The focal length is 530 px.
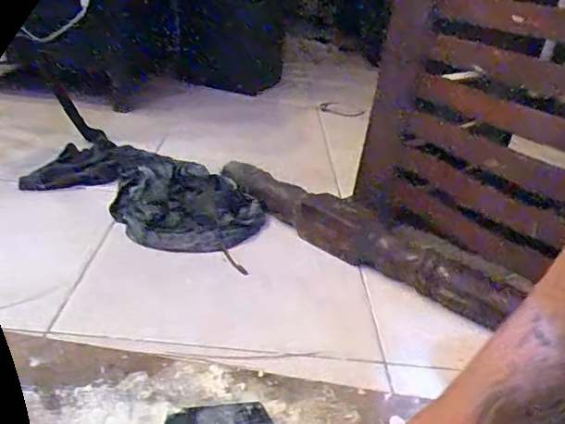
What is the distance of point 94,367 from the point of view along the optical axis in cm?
56.2

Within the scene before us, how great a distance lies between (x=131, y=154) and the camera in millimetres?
1083

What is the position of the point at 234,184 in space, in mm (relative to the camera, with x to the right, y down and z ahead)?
(-85, -49, 944)

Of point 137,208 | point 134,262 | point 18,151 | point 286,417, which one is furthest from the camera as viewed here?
point 18,151

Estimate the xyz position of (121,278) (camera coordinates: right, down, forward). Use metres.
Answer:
(-0.237, 0.097, 0.778)

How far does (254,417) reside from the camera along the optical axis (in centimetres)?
53.0

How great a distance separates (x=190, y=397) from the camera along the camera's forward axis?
0.546 m

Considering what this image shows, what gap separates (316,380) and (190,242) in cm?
34.0

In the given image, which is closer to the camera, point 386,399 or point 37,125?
point 386,399

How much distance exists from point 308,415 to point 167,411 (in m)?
0.144

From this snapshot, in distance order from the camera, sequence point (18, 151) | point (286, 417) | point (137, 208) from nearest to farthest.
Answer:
point (286, 417)
point (137, 208)
point (18, 151)

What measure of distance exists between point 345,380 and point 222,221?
39.3 centimetres

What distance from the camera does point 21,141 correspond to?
1159 mm

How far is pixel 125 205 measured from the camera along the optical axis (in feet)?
2.989

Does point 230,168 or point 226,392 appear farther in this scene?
point 230,168

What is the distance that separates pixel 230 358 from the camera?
61.5cm

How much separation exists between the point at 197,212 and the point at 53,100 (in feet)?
1.655

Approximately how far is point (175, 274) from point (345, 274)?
26.6 centimetres

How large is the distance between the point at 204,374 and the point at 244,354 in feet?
0.226

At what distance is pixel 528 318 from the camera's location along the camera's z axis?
35.8 cm

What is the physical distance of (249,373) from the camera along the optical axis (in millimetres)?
590

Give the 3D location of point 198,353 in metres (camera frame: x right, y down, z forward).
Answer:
(-0.098, 0.166, 0.619)

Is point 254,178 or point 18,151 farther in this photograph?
point 18,151
